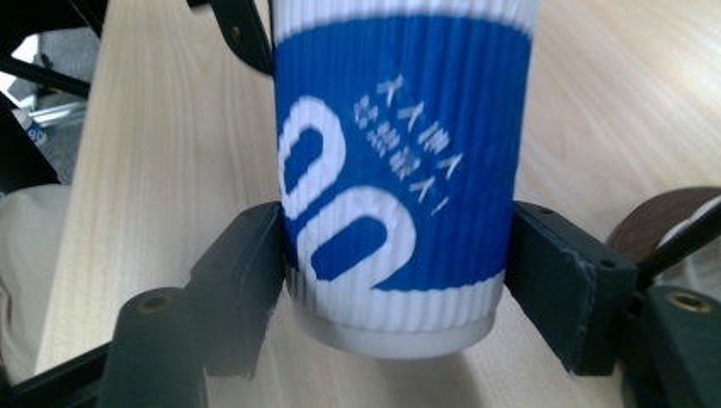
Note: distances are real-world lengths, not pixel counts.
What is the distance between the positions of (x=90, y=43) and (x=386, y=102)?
1.820 m

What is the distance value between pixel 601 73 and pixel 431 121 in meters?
0.204

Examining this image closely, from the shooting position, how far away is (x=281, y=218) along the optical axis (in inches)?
3.35

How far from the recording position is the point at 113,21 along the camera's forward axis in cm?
26.9

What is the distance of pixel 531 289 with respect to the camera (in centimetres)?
7.8

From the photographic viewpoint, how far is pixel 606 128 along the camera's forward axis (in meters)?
0.186

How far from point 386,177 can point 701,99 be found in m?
0.223

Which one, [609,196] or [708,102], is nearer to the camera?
[609,196]

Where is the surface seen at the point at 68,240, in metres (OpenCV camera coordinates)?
(-0.132, 0.017, 0.167)

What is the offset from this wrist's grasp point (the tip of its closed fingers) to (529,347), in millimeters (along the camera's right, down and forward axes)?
(52, 45, 20)

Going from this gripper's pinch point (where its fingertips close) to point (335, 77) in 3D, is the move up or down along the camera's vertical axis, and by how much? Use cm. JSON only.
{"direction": "up", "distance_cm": 3.0}

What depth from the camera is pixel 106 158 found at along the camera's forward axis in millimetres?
193

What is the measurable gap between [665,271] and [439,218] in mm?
104

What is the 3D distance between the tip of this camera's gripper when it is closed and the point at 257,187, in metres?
0.088

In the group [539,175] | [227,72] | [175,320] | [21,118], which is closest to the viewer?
[175,320]

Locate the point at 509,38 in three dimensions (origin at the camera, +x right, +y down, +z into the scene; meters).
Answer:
(0.028, -0.031, 0.068)

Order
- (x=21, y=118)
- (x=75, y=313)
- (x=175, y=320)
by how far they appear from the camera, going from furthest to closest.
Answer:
1. (x=21, y=118)
2. (x=75, y=313)
3. (x=175, y=320)

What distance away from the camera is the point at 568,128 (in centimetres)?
18.8

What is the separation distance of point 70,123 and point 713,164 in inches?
60.16

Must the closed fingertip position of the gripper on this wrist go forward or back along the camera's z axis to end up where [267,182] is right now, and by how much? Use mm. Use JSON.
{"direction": "forward", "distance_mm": 66}

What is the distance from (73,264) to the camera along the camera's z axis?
0.160 meters

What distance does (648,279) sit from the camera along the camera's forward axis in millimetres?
125

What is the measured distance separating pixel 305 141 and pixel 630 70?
8.69 inches

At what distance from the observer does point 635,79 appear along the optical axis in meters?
0.205

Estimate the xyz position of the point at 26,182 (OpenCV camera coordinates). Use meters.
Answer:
(-0.374, -0.023, 0.411)

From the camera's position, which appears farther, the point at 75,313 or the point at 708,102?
the point at 708,102

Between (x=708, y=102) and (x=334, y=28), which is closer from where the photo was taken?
(x=334, y=28)
